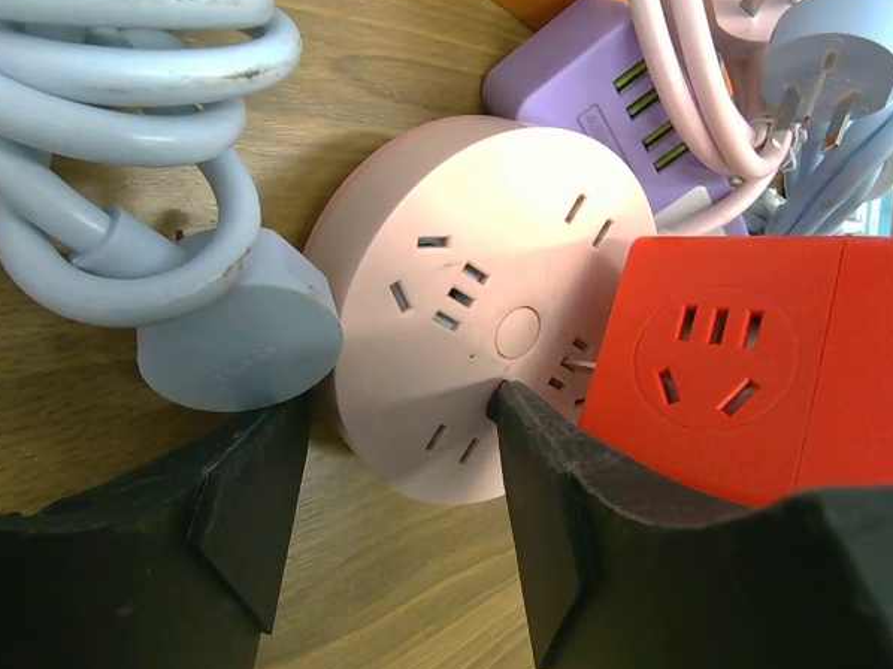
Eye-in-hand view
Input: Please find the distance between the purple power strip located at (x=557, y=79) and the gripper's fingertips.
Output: around 9.3 cm
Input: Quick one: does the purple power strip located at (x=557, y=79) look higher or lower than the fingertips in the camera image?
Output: higher
